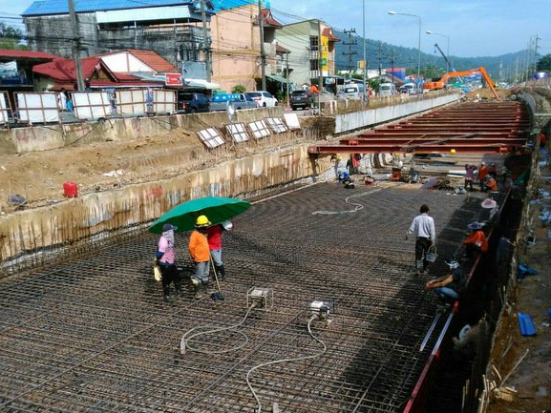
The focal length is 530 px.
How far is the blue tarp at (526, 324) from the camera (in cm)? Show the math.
Edge pixels: (524, 312), (529, 336)
Actual span ≈ 29.5 cm
Span in pixels = √((529 - 524)² + (336 - 312)²) = 25 px
Distance = focal length × actual span / span in pixels = 530 × 29.5 / 25 = 625.4 cm
